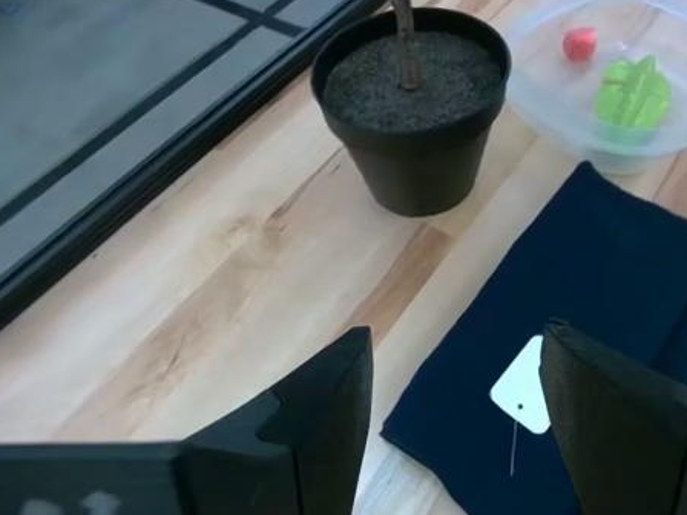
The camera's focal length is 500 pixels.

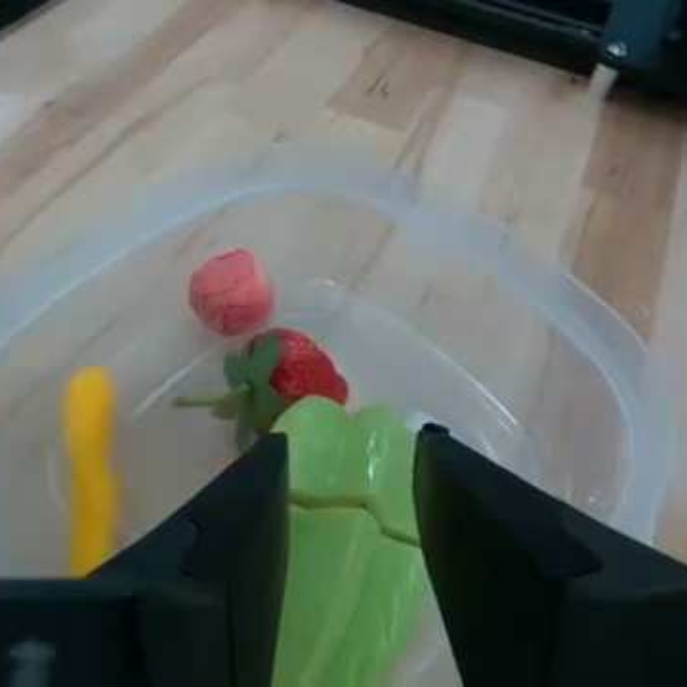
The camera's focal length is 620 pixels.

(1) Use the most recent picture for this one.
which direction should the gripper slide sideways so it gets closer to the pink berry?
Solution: Left
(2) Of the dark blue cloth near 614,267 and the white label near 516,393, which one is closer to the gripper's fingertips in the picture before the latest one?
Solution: The white label
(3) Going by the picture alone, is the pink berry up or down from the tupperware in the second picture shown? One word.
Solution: Up
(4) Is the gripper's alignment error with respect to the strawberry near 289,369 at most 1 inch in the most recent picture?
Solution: Yes
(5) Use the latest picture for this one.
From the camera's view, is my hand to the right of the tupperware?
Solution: No
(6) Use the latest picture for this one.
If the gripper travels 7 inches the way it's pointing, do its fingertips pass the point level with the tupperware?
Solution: Yes
